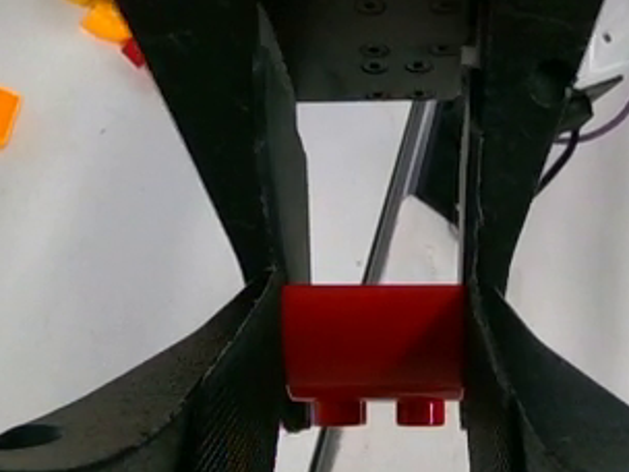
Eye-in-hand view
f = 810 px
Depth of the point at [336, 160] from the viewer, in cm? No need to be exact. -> 59 cm.
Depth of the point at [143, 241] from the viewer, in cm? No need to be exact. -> 48 cm.
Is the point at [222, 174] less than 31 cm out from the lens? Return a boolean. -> True
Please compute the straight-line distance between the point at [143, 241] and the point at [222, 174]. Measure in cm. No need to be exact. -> 34 cm.
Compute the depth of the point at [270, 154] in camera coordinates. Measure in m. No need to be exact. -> 0.15 m.
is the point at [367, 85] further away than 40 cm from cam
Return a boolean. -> False
